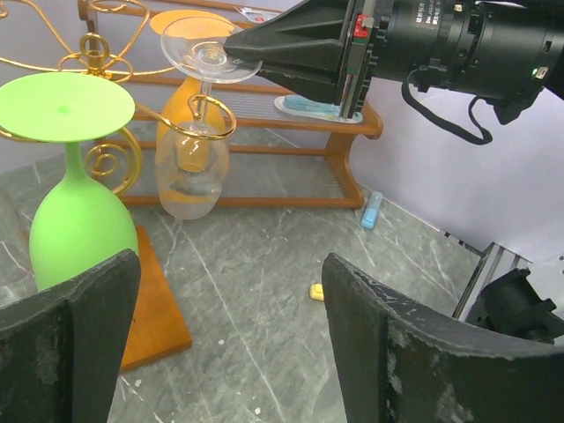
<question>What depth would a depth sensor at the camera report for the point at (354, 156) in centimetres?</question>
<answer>around 88.1 cm</answer>
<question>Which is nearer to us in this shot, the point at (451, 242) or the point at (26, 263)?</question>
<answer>the point at (26, 263)</answer>
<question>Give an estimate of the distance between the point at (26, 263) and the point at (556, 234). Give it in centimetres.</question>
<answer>around 87.4 cm</answer>
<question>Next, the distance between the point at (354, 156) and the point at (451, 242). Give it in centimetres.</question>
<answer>around 27.3 cm</answer>
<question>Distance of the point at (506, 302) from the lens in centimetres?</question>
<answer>around 48.9 cm</answer>
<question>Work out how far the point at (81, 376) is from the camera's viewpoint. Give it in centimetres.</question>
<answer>around 9.2 cm</answer>
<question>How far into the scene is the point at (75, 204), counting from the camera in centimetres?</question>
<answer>around 23.8 cm</answer>
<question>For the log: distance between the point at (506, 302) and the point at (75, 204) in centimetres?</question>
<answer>around 49.4 cm</answer>
